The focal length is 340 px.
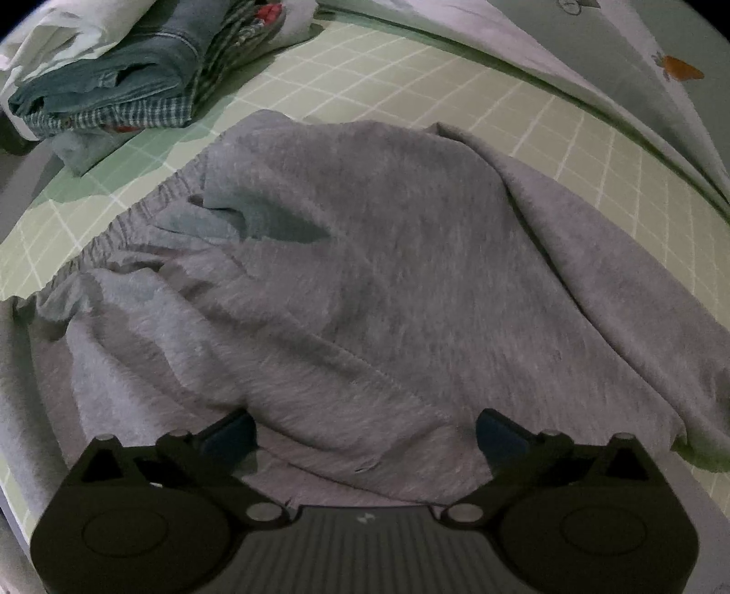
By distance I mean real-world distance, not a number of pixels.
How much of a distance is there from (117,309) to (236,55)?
0.264 metres

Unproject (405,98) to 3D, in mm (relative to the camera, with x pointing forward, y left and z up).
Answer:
(219, -35, 182)

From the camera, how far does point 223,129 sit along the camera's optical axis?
0.693 feet

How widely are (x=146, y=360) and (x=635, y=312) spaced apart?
274 mm

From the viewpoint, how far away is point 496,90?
23.0 cm

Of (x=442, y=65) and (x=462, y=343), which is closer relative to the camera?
(x=462, y=343)

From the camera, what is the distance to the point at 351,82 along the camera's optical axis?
0.745 ft

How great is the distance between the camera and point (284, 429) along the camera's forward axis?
0.442ft

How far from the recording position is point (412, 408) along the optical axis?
0.456ft

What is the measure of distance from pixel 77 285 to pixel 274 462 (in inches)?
6.85

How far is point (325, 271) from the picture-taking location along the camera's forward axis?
15.9 centimetres

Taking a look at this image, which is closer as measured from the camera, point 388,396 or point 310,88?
point 388,396

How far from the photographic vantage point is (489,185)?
17.9cm

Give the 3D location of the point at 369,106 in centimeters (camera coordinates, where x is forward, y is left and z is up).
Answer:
(21.5, -0.7, 16.8)

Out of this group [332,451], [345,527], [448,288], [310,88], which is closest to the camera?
[345,527]

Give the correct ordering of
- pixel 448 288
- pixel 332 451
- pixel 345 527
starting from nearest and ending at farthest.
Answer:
pixel 345 527 → pixel 332 451 → pixel 448 288

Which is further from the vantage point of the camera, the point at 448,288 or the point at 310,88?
the point at 310,88

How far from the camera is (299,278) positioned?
0.160 metres

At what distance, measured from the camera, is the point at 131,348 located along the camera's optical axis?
0.148 m

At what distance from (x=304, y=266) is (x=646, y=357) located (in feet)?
0.643

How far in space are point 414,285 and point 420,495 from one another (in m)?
0.096

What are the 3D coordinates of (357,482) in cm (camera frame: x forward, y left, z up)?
(13.0, 0.1, -6.1)

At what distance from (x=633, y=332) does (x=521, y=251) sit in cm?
8.5
